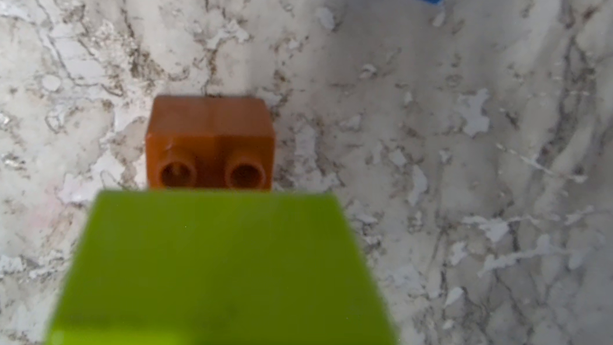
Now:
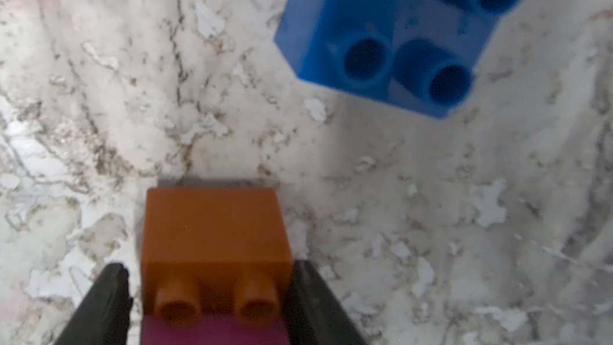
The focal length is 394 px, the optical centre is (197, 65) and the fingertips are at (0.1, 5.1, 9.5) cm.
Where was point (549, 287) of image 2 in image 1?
[526, 197]
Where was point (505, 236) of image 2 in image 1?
[488, 145]
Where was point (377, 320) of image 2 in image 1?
[376, 228]
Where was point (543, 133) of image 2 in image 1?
[519, 45]
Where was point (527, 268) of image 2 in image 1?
[507, 177]
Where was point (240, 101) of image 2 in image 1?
[260, 8]
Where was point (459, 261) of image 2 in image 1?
[449, 169]
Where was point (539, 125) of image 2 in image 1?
[516, 37]
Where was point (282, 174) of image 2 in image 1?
[295, 81]
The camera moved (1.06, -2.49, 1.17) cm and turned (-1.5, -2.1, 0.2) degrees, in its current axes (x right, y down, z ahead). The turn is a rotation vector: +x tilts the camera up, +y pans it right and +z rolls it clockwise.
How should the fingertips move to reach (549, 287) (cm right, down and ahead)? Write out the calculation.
Same point in image 1: (526, 197)
Lens distortion: small
With the camera's turn undone = (526, 197) rotated by (1.5, 2.1, -0.2) degrees = (549, 188)
Shift in y = 188 − 287 = -99 px
Pixels from centre = 188 − 65 = 123 px
Depth = (focal length × move down − pixels from centre × move ahead) ÷ shift = (394 × (-2.49) − 123 × 1.17) ÷ (-99) = (-981.06 − 143.91) ÷ (-99) = -1124.97 ÷ (-99) = 11.4 cm
Right of the camera ≈ 10.2 cm
Down from the camera ≈ 6.1 cm
Offset = (right, down, depth) − fingertips = (10.2, 6.1, 11.4) − (0.1, 5.1, 9.5) = (10.1, 1.0, 1.9) cm
Between the fingers? no
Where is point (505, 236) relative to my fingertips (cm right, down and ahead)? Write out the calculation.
Same point in image 1: (488, 145)
Lens distortion: small
With the camera's turn undone = (488, 145) rotated by (1.5, 2.1, -0.2) degrees = (510, 135)
Shift in y = 135 − 236 = -101 px
Pixels from centre = 135 − 65 = 70 px
Depth = (focal length × move down − pixels from centre × move ahead) ÷ shift = (394 × (-2.49) − 70 × 1.17) ÷ (-101) = (-981.06 − 81.9) ÷ (-101) = -1062.96 ÷ (-101) = 10.5 cm
Right of the camera ≈ 8.2 cm
Down from the camera ≈ 4.3 cm
Offset = (right, down, depth) − fingertips = (8.2, 4.3, 10.5) − (0.1, 5.1, 9.5) = (8.1, -0.8, 1.0) cm
Between the fingers? no
